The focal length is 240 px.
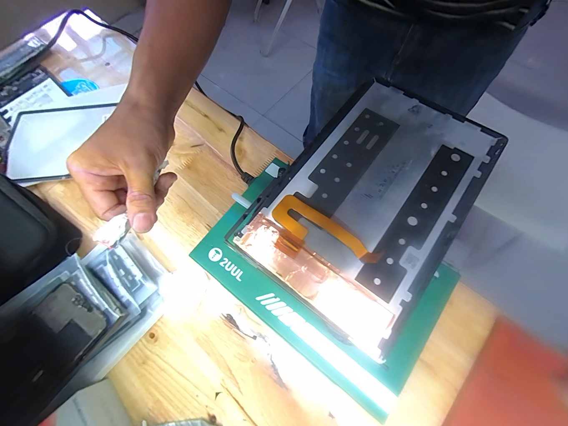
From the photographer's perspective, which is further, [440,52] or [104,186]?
[440,52]

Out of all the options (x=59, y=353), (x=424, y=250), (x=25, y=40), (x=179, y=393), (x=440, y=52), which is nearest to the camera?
(x=424, y=250)

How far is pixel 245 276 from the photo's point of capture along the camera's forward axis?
0.235 m

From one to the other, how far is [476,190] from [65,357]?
0.424m

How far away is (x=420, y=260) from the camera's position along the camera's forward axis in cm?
19.0

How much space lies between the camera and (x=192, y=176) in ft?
1.250

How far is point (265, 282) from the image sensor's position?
0.232 metres

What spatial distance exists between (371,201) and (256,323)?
0.209 m

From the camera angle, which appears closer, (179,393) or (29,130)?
(179,393)

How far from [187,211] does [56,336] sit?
7.74 inches

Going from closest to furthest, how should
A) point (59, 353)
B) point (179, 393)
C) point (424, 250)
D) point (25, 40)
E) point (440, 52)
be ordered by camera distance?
point (424, 250) < point (59, 353) < point (179, 393) < point (440, 52) < point (25, 40)

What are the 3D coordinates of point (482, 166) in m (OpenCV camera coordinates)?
(0.179, -0.042, 0.216)

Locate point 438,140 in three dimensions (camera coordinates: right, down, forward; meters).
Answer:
(0.148, -0.070, 0.228)

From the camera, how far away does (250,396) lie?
0.276 metres

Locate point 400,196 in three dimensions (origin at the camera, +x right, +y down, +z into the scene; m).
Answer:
(0.102, -0.014, 0.209)

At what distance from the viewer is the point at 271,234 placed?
0.666ft

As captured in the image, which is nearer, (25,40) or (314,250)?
(314,250)

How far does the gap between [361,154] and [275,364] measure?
258 millimetres

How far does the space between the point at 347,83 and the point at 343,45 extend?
0.070 meters

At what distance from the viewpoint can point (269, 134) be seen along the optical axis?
4.378 feet

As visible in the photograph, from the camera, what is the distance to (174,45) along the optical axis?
252 millimetres

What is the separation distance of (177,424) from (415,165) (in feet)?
1.223

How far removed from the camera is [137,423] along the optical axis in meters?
0.272
